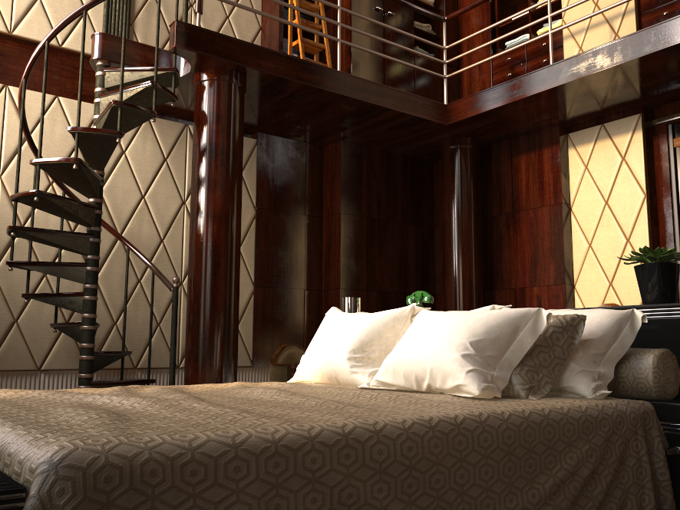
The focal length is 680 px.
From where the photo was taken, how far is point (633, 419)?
1.79 m

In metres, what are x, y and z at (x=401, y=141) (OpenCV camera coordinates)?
(0.50, -0.94, 5.59)

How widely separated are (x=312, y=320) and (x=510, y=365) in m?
3.66

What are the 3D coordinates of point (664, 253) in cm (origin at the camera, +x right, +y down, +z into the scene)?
(110, -1, 228)

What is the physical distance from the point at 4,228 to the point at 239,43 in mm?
1825

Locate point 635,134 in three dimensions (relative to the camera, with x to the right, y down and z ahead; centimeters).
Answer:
(207, -84, 472)

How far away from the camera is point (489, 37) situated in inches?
234

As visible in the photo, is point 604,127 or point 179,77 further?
point 604,127

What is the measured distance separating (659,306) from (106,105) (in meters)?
3.20

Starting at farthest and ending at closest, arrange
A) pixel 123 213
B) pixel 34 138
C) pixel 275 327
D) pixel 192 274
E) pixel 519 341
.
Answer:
pixel 275 327
pixel 123 213
pixel 34 138
pixel 192 274
pixel 519 341

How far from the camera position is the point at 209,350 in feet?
12.9

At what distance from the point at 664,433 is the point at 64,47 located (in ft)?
13.9

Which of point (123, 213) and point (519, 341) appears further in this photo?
point (123, 213)

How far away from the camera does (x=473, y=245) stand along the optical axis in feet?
17.6

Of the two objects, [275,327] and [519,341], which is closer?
[519,341]

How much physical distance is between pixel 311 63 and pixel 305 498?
3676 mm

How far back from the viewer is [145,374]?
4.65m

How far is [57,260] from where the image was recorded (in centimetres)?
425

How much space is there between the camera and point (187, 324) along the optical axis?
4.02m

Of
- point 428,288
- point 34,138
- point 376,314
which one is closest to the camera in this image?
point 376,314

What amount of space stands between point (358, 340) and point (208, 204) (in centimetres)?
202

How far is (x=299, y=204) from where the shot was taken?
18.2 feet

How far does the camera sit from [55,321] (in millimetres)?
4197
